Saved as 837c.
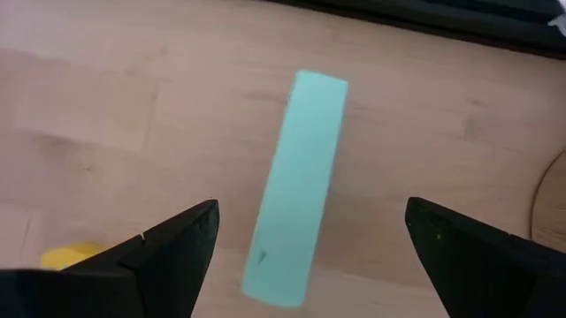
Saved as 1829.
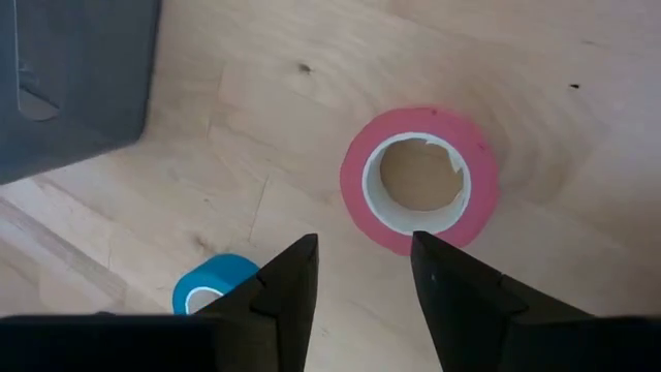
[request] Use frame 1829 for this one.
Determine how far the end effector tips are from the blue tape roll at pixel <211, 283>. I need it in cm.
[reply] approximately 12.0 cm
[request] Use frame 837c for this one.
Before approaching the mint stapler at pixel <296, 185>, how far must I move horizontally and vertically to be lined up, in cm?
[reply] 0.5 cm left and 0.1 cm up
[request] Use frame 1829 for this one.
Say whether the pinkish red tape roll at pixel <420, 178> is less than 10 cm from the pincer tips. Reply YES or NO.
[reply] YES
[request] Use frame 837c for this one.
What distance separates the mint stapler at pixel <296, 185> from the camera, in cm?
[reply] approximately 12.8 cm
